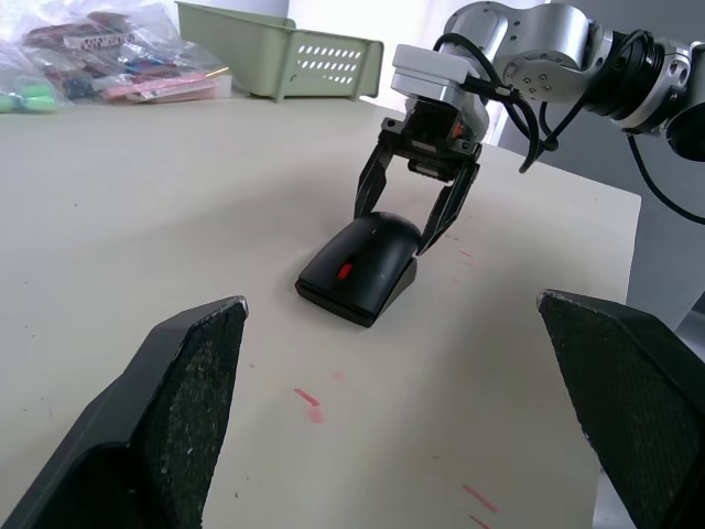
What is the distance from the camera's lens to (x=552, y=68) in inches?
13.01

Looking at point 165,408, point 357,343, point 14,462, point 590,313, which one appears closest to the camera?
point 165,408

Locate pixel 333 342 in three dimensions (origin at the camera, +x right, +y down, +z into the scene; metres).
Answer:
(-0.011, 0.041, 0.245)

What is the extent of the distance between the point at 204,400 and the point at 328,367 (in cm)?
15.6

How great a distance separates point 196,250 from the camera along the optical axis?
299 mm

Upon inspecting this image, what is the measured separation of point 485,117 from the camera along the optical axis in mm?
340

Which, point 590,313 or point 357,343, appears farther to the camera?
point 357,343

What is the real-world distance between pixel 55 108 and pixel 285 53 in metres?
0.351

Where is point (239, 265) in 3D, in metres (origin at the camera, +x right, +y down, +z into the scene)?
(-0.077, -0.003, 0.295)

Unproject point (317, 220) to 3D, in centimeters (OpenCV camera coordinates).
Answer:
(-3.1, -4.2, 37.7)

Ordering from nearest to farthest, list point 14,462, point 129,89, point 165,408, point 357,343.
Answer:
point 165,408, point 14,462, point 357,343, point 129,89

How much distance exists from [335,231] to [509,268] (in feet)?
0.501

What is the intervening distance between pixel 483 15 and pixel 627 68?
11.7 centimetres

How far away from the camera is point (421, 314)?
0.286m

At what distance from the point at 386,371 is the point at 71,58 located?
598 millimetres

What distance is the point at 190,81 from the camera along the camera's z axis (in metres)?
0.629

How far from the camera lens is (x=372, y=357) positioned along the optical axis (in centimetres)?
24.0

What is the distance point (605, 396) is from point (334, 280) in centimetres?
20.1

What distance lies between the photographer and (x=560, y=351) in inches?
3.73

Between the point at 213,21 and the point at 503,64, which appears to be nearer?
the point at 503,64

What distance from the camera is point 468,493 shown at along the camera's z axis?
0.179 metres

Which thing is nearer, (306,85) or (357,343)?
(357,343)

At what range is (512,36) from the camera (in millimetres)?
333
